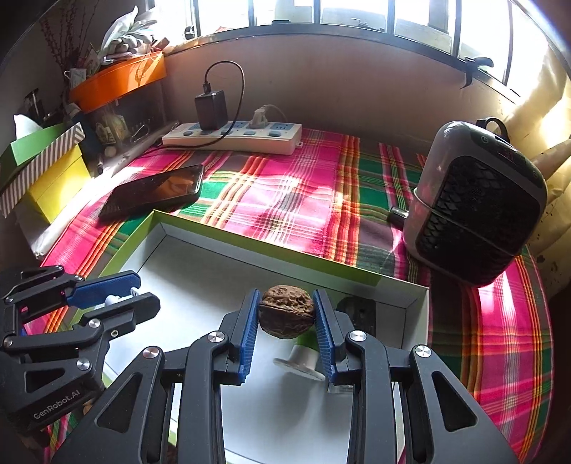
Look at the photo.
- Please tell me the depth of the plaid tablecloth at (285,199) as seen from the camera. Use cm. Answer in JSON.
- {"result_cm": 24}
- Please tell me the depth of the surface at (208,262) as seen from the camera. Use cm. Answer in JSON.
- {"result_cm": 18}
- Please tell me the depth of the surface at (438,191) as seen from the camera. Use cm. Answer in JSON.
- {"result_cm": 13}
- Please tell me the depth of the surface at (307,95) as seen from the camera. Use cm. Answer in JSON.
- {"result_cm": 37}
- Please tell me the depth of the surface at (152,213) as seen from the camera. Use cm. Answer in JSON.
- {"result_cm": 18}
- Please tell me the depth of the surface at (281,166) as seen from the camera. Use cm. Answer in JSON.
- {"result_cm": 29}
